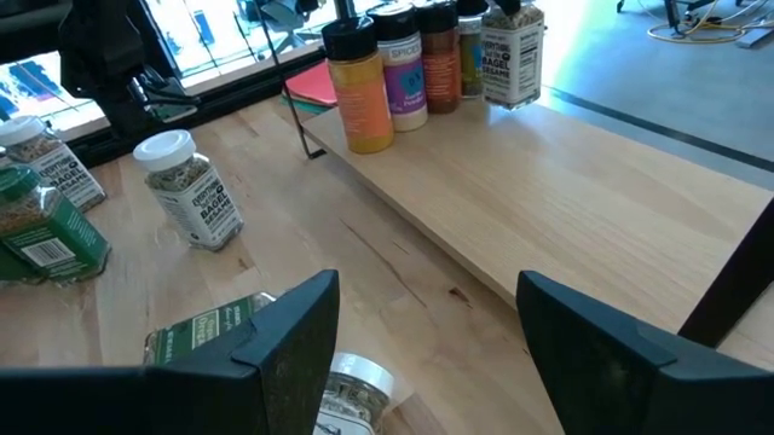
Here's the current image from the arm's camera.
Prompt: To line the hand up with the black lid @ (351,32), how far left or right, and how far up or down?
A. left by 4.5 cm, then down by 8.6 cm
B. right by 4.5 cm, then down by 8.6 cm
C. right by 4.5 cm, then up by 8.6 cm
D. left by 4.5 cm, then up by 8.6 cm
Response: D

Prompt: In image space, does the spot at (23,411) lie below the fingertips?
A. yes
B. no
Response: A

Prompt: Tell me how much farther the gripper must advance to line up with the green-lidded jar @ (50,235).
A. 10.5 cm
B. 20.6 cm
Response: B

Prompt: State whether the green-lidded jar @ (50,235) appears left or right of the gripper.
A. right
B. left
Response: B

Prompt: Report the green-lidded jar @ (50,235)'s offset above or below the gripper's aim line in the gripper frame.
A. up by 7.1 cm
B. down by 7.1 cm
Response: B

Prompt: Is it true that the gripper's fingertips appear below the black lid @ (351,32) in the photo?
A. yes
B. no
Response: A

